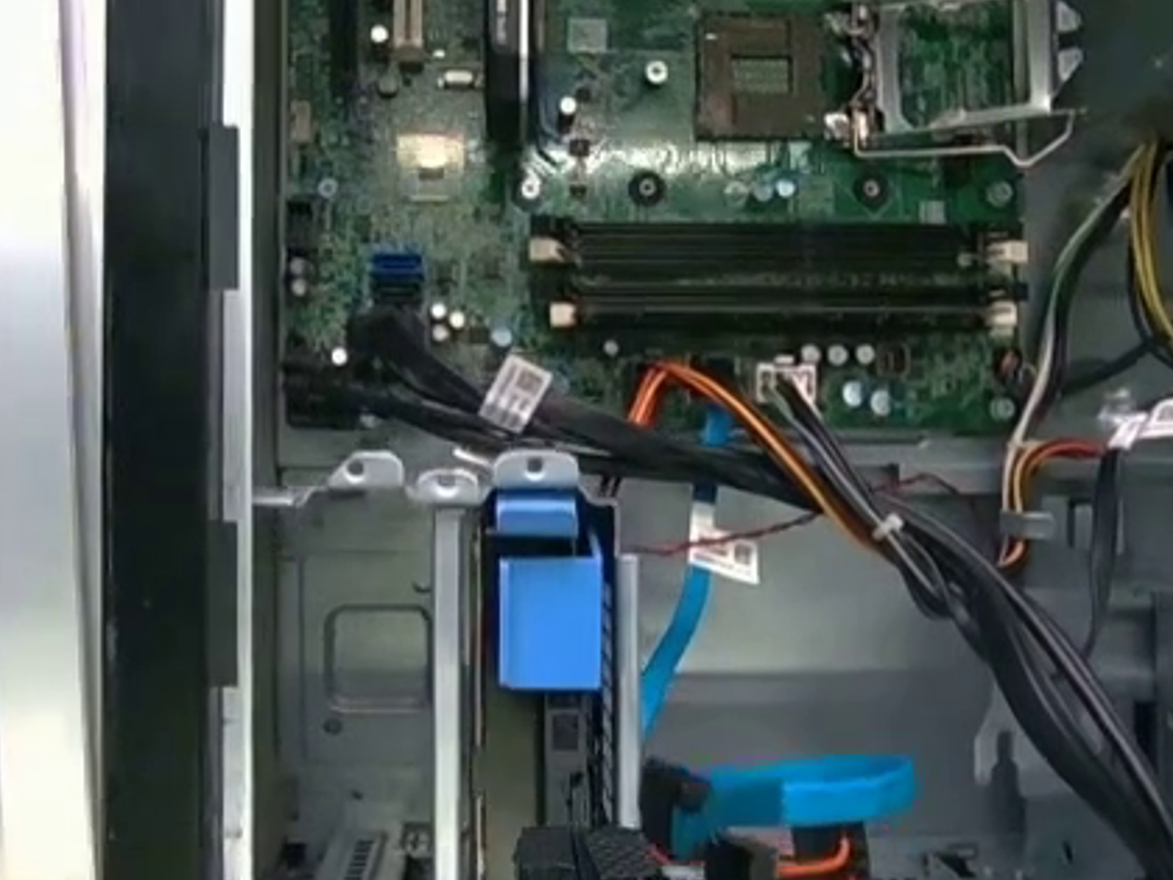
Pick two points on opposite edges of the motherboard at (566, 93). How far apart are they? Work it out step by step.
Real span ~ 24.2 cm
Edges: (291, 88), (1048, 104)
Span in pixels = sqrt((1048 - 291)**2 + (104 - 88)**2) = 757 px
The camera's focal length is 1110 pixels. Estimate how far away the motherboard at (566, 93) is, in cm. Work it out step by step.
Depth = focal length * real span / span in pixels = 1110 * 24.2 / 757 = 35.5 cm
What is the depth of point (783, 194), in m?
0.362
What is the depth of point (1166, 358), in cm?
34.0
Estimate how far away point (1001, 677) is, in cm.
27.6
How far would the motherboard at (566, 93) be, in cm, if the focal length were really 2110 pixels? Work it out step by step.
Depth = focal length * real span / span in pixels = 2110 * 24.2 / 757 = 67.5 cm
